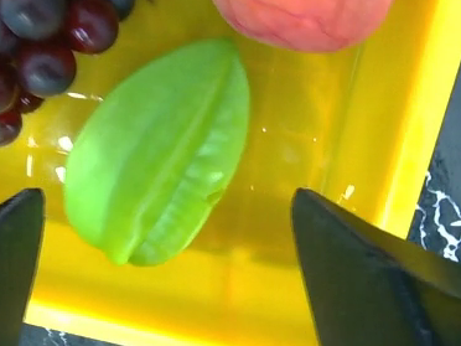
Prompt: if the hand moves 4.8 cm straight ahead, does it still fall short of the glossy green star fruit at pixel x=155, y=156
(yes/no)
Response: No

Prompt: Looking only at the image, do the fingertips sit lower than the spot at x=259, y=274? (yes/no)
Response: No.

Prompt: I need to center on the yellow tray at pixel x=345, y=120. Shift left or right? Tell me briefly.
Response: Going by the photo, right.

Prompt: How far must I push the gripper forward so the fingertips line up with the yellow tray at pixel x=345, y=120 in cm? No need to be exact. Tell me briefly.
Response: 5 cm.

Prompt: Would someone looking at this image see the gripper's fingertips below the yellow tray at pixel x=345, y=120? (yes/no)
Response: Yes.

